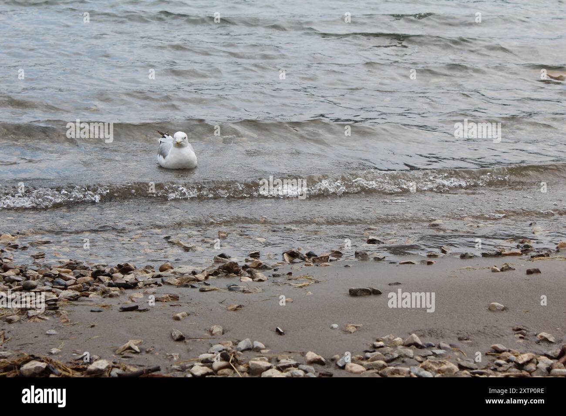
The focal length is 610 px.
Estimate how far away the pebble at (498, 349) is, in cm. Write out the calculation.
Endpoints: (490, 348), (508, 348)
True size ≈ 10.4 cm
Size in the image = 508 - 490 = 18 px
Distance from the camera = focal length · true size / size in the image = 610 · 10.4 / 18 = 352.4 cm
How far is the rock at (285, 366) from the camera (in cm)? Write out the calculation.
Endpoints: (276, 368), (297, 362)
True size ≈ 11.9 cm
Size in the image = √((297 - 276)² + (368 - 362)²) = 22 px
Distance from the camera = focal length · true size / size in the image = 610 · 11.9 / 22 = 330.0 cm
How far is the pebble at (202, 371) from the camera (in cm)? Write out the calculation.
Endpoints: (189, 371), (212, 371)
True size ≈ 12.6 cm
Size in the image = 212 - 189 = 23 px
Distance from the camera = focal length · true size / size in the image = 610 · 12.6 / 23 = 334.2 cm
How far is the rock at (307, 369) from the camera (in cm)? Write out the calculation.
Endpoints: (298, 368), (315, 370)
True size ≈ 9.3 cm
Size in the image = √((315 - 298)² + (370 - 368)²) = 17 px
Distance from the camera = focal length · true size / size in the image = 610 · 9.3 / 17 = 333.7 cm
